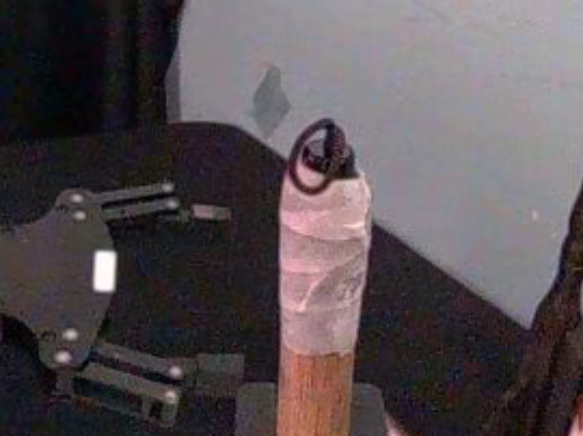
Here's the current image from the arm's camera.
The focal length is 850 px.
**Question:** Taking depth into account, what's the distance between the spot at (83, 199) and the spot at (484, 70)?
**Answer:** It comes to 31.3 cm.

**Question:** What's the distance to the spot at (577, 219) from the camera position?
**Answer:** 31.9 cm, roughly.

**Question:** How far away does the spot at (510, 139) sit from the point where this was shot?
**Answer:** Approximately 56.1 cm.

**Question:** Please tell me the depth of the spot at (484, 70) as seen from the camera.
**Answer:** I'd estimate 56.9 cm.

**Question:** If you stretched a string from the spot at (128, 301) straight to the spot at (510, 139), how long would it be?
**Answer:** ~27.4 cm

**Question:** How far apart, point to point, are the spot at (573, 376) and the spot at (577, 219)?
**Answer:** approx 6.3 cm

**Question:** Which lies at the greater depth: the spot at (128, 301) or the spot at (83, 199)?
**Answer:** The spot at (128, 301), I'd say.

